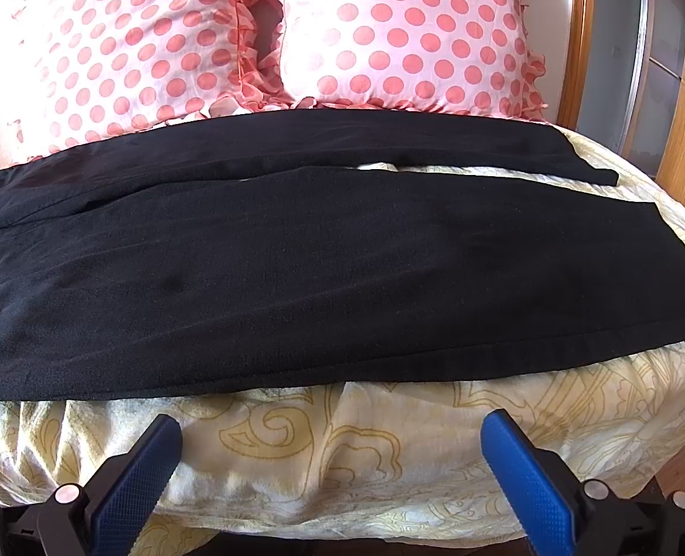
- viewer distance to pixel (556, 244) (millimeters): 193
- farther from viewpoint pixel (113, 199) vs pixel (405, 360): pixel (113, 199)
- pixel (362, 166) camera distance (millimeters): 279
- depth order pixel (321, 14) vs pixel (426, 169) - farther: pixel (321, 14)
- distance camera to pixel (413, 422) (millimeters): 110
- Distance (pixel (413, 422), pixel (426, 169)) (millimeters): 231
